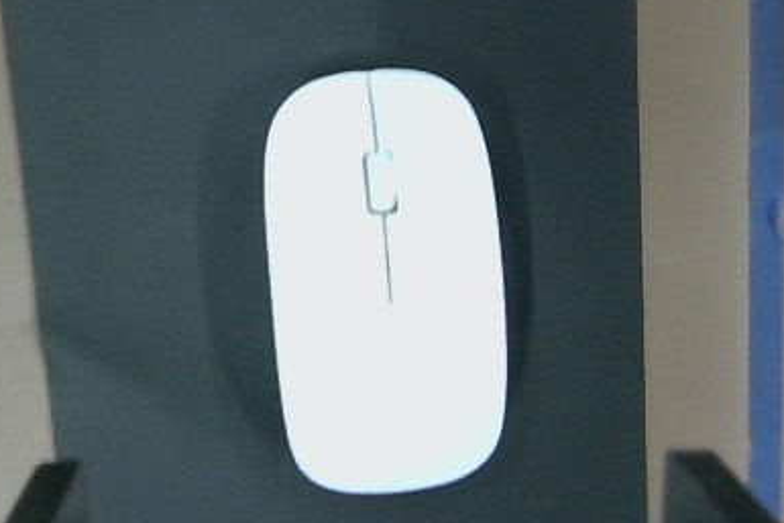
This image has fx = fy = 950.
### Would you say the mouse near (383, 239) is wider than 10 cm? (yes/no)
no

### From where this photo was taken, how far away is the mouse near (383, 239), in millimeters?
That's 232 mm.

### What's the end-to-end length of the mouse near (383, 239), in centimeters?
I'd put the mouse near (383, 239) at 10.9 cm.

